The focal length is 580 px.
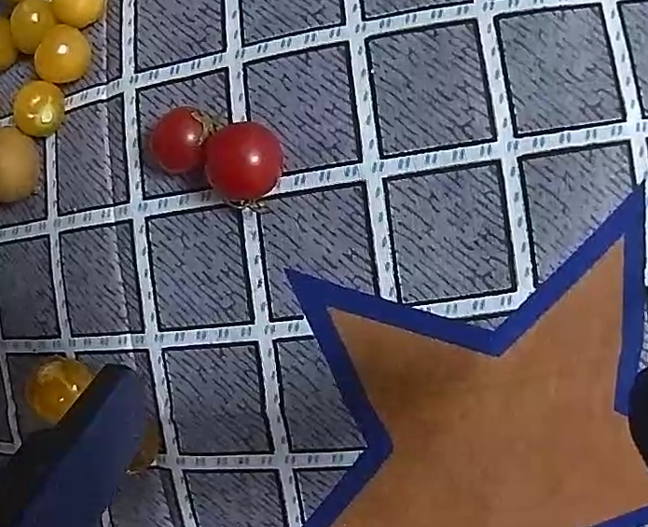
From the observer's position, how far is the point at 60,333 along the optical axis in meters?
0.210

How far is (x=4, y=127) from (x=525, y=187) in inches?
7.63

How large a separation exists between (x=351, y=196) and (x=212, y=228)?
4.9 centimetres

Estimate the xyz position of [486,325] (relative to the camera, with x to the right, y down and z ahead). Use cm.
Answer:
(5.0, 2.0, 17.2)

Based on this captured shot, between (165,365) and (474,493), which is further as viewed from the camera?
(165,365)

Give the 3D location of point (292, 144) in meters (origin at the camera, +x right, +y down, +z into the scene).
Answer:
(-0.011, -0.038, 0.183)

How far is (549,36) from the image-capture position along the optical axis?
0.161 m

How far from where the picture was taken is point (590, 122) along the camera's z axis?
161 mm

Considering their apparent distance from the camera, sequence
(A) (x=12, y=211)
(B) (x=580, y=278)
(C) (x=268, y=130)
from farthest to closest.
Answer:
(A) (x=12, y=211), (C) (x=268, y=130), (B) (x=580, y=278)

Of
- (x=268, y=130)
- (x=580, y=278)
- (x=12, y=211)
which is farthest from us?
(x=12, y=211)

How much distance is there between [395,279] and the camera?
0.178 m

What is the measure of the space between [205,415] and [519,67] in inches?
6.21

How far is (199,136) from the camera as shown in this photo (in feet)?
0.579

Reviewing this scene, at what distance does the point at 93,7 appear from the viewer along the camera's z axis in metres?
0.195

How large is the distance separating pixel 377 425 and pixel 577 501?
0.073m

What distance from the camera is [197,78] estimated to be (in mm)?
190

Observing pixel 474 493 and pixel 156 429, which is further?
pixel 156 429

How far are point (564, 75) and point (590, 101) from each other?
0.012 meters

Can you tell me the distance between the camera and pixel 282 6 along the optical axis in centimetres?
18.1

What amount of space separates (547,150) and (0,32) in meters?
0.219

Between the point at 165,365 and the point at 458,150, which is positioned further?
the point at 165,365

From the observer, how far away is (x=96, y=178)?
0.202 metres

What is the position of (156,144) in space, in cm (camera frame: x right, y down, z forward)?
(-5.6, -3.8, 18.2)
